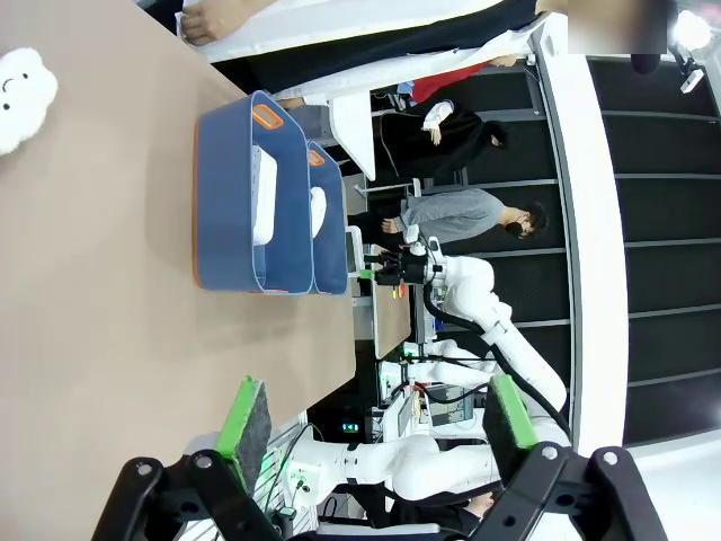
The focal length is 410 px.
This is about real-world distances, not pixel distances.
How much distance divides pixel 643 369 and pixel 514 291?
170.4cm

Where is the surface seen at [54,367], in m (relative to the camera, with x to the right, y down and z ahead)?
(-0.266, 0.079, 0.279)

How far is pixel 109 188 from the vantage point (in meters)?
0.360

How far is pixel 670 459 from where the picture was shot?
3.184 m

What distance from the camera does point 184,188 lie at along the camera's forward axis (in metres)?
0.488

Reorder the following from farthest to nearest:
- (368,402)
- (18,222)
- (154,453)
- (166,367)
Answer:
(368,402)
(166,367)
(154,453)
(18,222)

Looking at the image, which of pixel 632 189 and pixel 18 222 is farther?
pixel 632 189

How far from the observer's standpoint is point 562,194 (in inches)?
153.46

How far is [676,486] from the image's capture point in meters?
2.789

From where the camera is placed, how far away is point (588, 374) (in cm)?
366.2

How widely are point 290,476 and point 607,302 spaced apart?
3812 millimetres

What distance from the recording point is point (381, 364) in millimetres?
2038

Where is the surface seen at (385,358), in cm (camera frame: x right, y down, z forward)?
(14.7, 47.0, 230.2)

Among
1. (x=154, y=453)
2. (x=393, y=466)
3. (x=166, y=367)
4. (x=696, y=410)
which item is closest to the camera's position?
(x=154, y=453)

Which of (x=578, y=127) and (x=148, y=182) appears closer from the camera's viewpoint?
(x=148, y=182)

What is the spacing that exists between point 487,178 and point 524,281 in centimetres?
117.0

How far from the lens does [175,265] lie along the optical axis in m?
0.463

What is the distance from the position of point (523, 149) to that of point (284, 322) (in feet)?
13.470

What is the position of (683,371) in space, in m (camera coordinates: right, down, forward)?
(3.493, 1.024, 3.343)

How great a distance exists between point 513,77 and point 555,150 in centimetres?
103.5

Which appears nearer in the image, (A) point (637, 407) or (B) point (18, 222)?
(B) point (18, 222)

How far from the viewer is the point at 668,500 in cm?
265.5

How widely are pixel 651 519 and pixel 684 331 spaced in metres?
4.753
